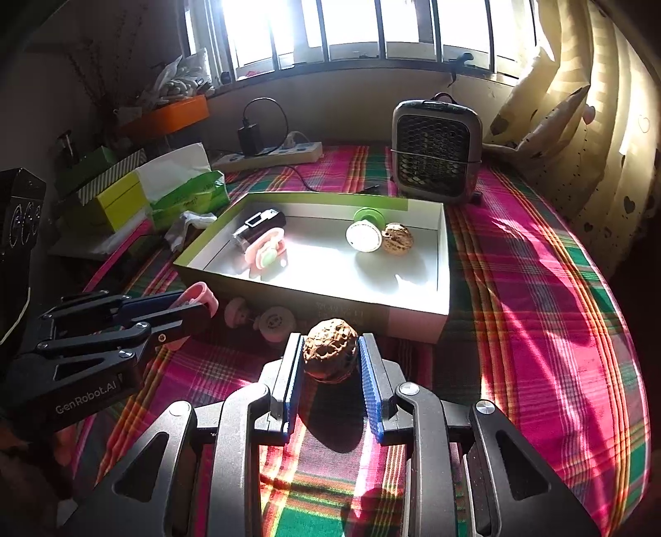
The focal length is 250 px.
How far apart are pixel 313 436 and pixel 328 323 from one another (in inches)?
3.12

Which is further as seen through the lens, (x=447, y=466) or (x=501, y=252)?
(x=501, y=252)

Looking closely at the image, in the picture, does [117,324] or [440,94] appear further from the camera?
[440,94]

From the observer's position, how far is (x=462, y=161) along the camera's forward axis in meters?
0.249

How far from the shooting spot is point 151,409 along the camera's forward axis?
147 millimetres

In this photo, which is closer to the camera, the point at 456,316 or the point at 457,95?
the point at 456,316

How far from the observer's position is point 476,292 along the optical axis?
7.73 inches

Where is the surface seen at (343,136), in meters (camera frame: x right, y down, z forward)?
(0.040, -0.360, 0.582)

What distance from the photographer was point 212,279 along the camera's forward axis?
203 millimetres

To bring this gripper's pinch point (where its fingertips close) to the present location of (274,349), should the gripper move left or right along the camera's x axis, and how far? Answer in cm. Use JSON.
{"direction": "left", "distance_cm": 4.2}

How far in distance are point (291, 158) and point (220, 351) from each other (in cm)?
41.2

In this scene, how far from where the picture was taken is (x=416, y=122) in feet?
0.831

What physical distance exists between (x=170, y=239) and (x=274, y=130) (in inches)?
18.00

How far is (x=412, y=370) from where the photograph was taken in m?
0.158

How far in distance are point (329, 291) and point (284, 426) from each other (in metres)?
0.155

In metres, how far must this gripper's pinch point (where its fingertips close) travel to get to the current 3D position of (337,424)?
0.055

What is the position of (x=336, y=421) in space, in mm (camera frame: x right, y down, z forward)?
(5, 90, 140)

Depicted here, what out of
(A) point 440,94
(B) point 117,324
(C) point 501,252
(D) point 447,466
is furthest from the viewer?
(A) point 440,94

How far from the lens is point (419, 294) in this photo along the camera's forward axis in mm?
202

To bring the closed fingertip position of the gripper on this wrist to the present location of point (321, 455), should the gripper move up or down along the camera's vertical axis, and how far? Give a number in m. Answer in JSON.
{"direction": "down", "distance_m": 0.069}

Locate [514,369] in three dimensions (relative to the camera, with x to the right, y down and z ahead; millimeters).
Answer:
(136, 68, 140)

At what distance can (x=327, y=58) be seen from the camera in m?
0.459

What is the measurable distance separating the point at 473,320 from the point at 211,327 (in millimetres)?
220

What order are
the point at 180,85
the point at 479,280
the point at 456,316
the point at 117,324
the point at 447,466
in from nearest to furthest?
the point at 447,466 → the point at 117,324 → the point at 456,316 → the point at 479,280 → the point at 180,85

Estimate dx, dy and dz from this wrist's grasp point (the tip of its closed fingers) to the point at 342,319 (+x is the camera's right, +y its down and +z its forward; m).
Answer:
(0.009, -0.007, 0.049)

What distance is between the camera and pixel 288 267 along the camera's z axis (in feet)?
0.807

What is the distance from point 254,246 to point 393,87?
0.526 m
